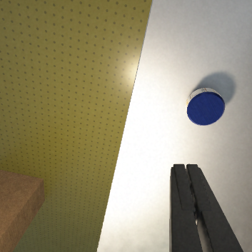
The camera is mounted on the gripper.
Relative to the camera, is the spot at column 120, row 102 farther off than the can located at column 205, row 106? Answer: yes
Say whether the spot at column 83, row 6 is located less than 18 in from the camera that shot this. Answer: no
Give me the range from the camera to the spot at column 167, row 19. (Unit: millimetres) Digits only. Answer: 347
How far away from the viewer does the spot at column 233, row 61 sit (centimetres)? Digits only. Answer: 35.9
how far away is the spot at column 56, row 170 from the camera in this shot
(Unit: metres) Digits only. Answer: 1.919
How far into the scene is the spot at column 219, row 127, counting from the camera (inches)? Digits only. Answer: 17.4
